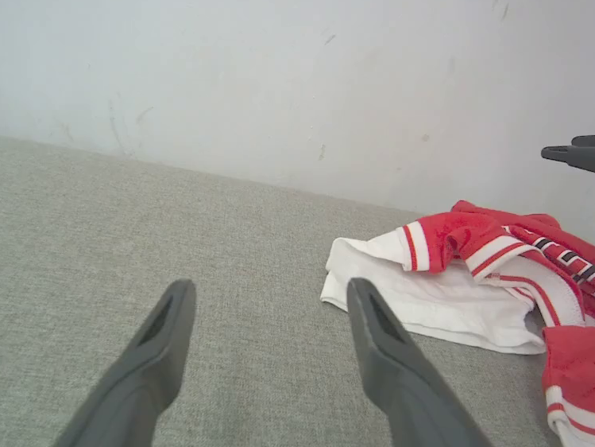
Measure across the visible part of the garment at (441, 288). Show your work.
Actual span ≈ 13.7 cm
Edges: (330, 253), (525, 316)
Span in the image = √((525 - 330)² + (316 - 253)²) = 205 px
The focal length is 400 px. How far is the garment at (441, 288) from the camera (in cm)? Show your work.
Depth = focal length · actual span / span in the image = 400 · 13.7 / 205 = 26.7 cm
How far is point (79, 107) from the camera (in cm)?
47.8
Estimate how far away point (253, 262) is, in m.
0.252
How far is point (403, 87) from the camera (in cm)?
47.1
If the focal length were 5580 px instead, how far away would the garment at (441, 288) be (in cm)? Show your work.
Depth = focal length · actual span / span in the image = 5580 · 13.7 / 205 = 372.9 cm
